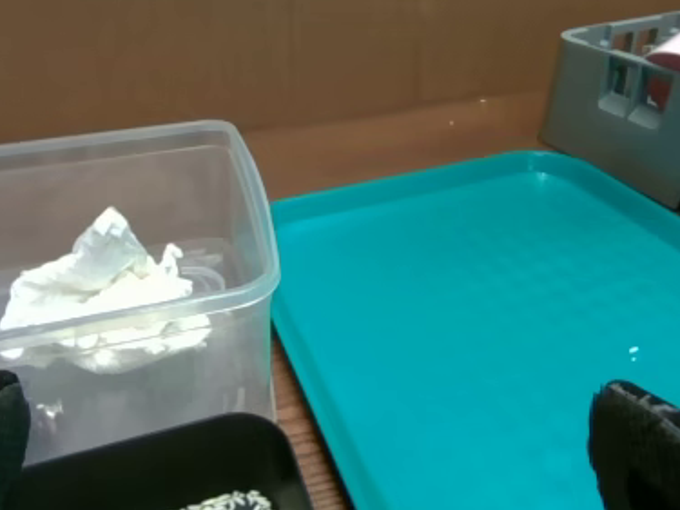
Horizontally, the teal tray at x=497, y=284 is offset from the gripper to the right.
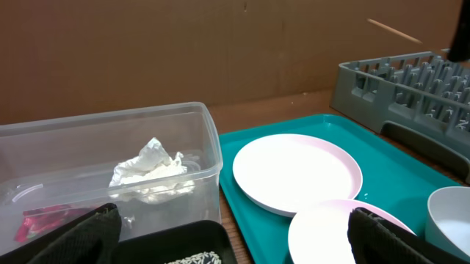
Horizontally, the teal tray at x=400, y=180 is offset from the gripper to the right.
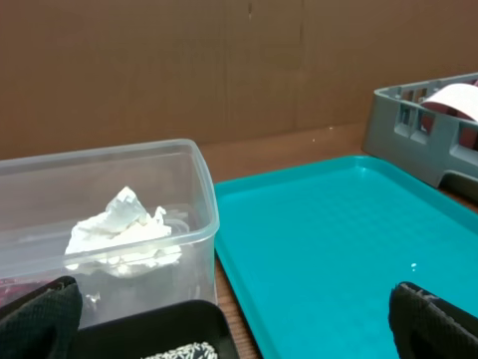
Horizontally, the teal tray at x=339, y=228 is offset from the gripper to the right.
